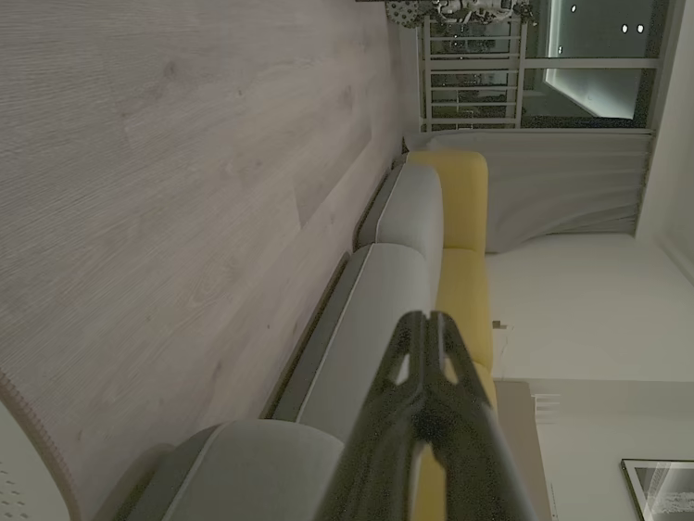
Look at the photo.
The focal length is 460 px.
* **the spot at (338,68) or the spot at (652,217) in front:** spot at (338,68)
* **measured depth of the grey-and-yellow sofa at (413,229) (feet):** 6.7
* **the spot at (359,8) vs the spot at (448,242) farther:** spot at (448,242)
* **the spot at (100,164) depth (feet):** 2.3
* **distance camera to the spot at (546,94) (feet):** 12.0
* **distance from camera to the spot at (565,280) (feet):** 11.0
